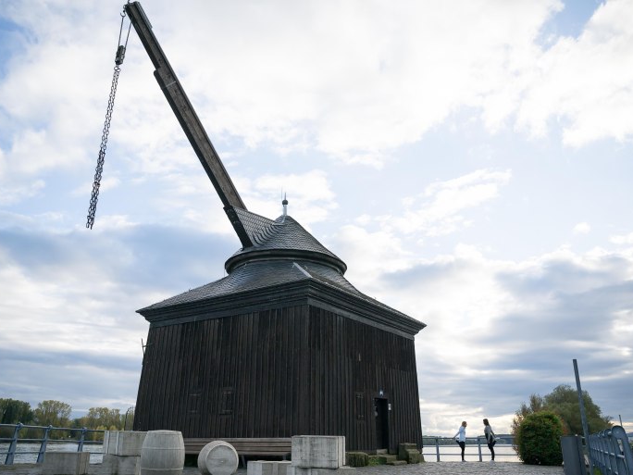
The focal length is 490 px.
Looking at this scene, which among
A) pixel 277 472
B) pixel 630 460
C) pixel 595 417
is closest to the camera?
pixel 630 460

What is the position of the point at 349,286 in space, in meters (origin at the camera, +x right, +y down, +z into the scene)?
(1.42, 2.15, 21.62)

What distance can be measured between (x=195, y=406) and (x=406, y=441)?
895cm

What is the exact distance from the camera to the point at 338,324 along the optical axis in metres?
18.3

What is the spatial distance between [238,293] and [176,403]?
4.95m

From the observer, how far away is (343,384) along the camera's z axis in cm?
1773

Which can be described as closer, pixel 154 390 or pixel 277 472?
pixel 277 472

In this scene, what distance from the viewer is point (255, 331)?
1790 cm

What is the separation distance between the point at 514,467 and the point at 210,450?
11.4m

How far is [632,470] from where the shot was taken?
17.1ft

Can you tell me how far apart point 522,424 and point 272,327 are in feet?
34.0

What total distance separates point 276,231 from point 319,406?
9.09 metres

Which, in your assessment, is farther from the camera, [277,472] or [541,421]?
[541,421]

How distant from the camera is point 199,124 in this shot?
21.1m

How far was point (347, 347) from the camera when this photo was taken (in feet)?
60.4

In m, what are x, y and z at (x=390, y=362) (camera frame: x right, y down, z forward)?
(3.14, 5.29, 20.98)

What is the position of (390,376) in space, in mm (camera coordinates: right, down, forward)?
(3109, 5821, 20765)

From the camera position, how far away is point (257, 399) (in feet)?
55.5

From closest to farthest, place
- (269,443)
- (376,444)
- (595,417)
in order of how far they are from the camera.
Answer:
(269,443) < (376,444) < (595,417)

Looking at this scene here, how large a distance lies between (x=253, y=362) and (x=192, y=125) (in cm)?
1020

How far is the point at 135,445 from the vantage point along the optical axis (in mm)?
12516

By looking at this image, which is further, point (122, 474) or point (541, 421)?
point (541, 421)

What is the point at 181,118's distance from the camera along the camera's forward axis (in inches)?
806
